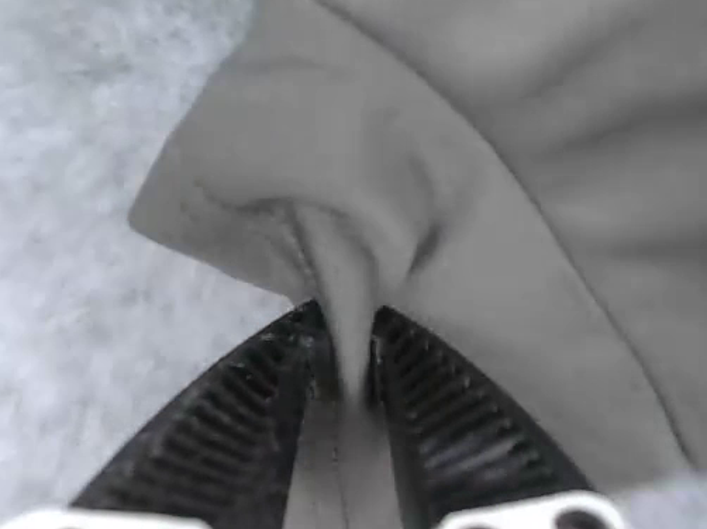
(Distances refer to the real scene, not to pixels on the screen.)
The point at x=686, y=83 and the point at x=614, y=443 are 8 cm apart.
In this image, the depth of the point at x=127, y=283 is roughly 15 cm.
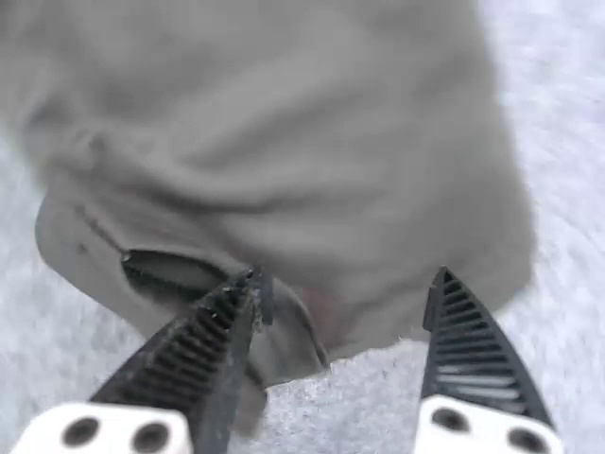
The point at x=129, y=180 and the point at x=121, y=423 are 10 cm apart.
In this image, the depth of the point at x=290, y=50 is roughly 15 cm.
